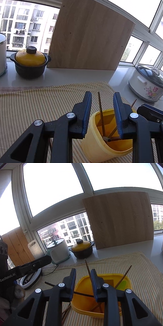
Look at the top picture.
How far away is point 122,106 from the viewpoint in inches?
3.56

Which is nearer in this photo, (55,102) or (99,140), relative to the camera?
(99,140)

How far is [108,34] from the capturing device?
61.9 cm

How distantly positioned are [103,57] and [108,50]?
0.215ft

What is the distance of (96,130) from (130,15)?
0.871 metres

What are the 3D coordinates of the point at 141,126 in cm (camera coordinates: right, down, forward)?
(4.0, 3.4, 6.3)

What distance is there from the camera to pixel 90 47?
0.625 meters

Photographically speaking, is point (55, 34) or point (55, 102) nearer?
point (55, 102)

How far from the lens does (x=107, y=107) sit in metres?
0.463

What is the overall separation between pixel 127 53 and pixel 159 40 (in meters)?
0.558

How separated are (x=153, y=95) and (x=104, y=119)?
1.459 feet

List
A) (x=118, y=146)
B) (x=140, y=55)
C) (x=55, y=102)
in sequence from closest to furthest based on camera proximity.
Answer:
(x=118, y=146), (x=55, y=102), (x=140, y=55)

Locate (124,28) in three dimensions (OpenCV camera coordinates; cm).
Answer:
(29.3, -36.9, 64.2)

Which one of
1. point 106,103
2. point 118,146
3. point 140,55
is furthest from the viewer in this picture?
point 140,55

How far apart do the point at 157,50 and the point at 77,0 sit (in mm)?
1464

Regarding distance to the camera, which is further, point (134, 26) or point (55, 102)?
point (134, 26)

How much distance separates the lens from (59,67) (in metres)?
0.608

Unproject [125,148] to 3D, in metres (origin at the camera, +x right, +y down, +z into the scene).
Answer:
(0.117, 0.203, 0.255)

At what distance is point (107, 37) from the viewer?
634 mm

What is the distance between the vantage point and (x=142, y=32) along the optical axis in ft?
2.590

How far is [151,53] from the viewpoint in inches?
49.30

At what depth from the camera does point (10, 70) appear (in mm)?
440

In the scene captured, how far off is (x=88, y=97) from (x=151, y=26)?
1.237 metres
